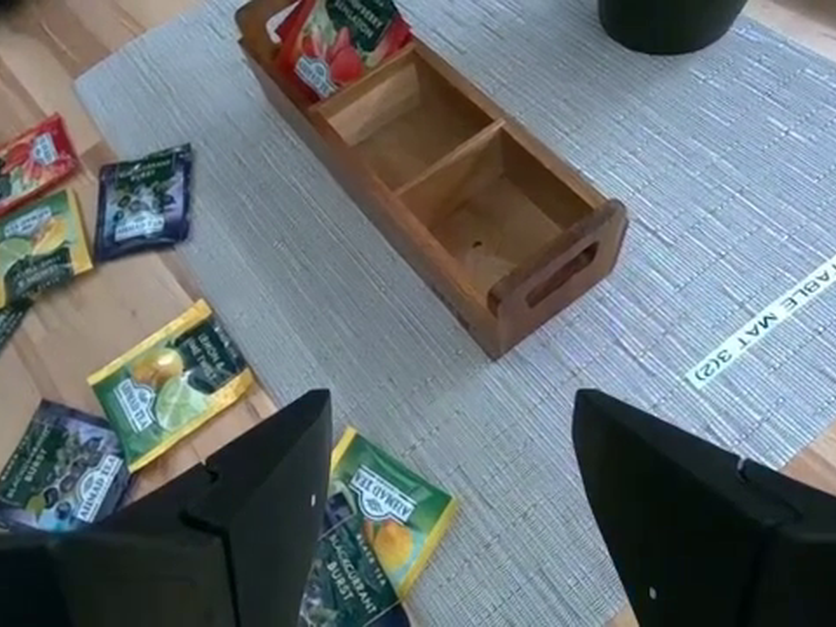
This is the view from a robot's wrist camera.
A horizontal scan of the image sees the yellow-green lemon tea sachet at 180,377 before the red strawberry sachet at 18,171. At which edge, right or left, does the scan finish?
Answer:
left
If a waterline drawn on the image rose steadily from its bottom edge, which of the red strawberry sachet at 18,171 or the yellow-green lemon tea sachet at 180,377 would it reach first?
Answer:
the yellow-green lemon tea sachet
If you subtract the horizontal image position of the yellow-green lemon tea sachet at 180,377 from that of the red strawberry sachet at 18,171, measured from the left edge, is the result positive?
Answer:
no
